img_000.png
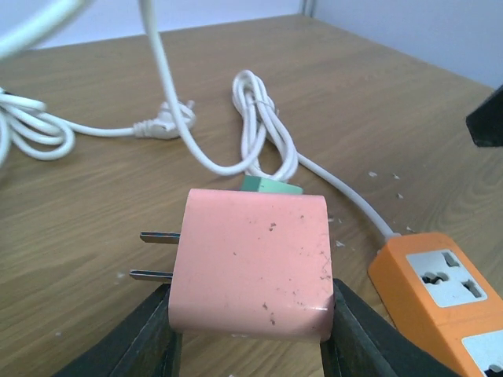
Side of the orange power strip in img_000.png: right.
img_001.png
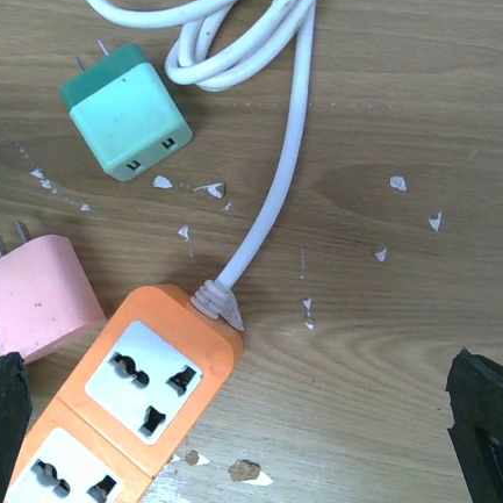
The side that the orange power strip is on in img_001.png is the left.
